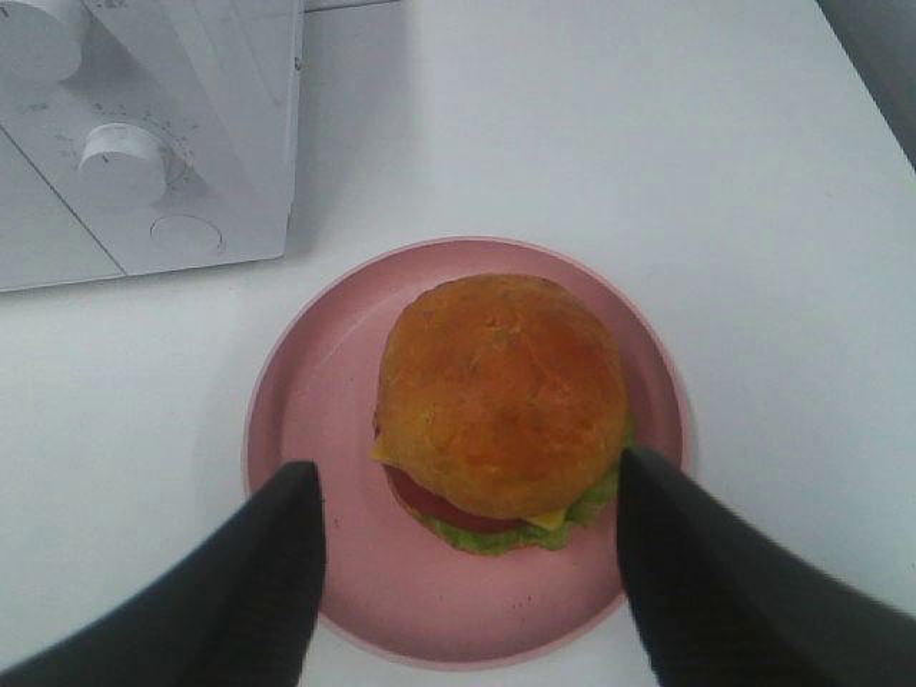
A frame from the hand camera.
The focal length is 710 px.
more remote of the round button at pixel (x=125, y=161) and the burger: the round button
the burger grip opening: 10.0 centimeters
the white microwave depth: 31.7 centimeters
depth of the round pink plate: 31.4 centimeters
